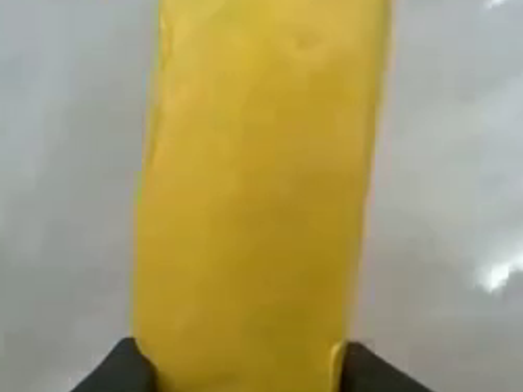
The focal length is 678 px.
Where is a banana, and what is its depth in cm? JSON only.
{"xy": [271, 184], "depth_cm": 8.3}
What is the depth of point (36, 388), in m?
0.177
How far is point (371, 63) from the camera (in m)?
0.083
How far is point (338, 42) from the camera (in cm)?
8.1
